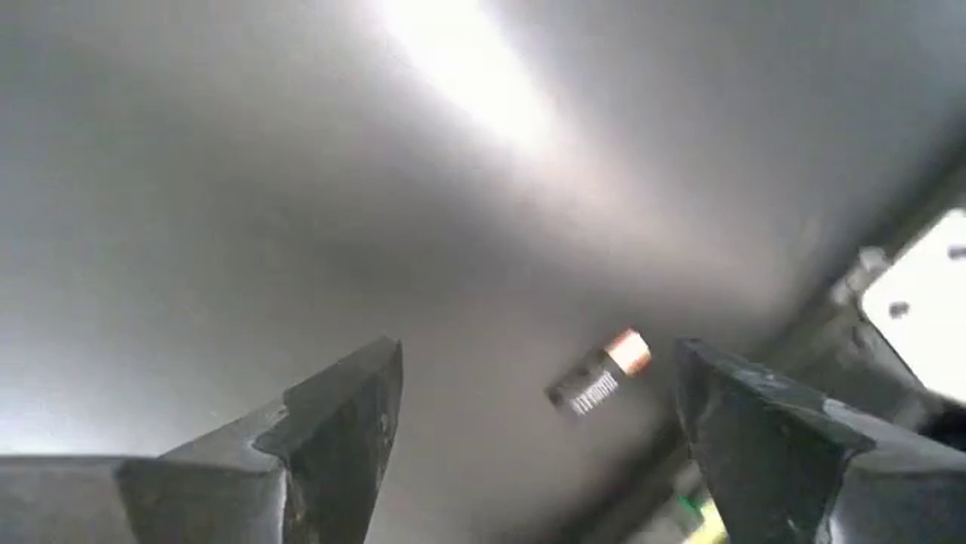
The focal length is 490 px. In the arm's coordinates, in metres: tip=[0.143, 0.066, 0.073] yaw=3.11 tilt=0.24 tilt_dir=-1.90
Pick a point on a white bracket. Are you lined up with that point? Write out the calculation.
White bracket: at (921, 287)
Going straight down, the gripper lands at: (495, 293)
Gap right in the image ≈ 0.164 m
Gap up in the image ≈ 0.003 m
Image right, in the arm's axes = (cos(yaw), sin(yaw)) = (cos(3.11), sin(3.11)) = (-1.000, 0.032)
Image up, in the arm's axes = (-sin(yaw), cos(yaw)) = (-0.032, -1.000)
Move = gap right * image right + gap up * image up = 0.164 * (-1.000, 0.032) + 0.003 * (-0.032, -1.000) = (-0.164, 0.002) m
New position = tip + move = (0.143, 0.066) + (-0.164, 0.002) = (-0.021, 0.068) m
Length of the move = sqrt((-0.164)^2 + 0.002^2) = 0.164 m
Lined up (within 0.02 m)? 0.164 >= 0.02, so no
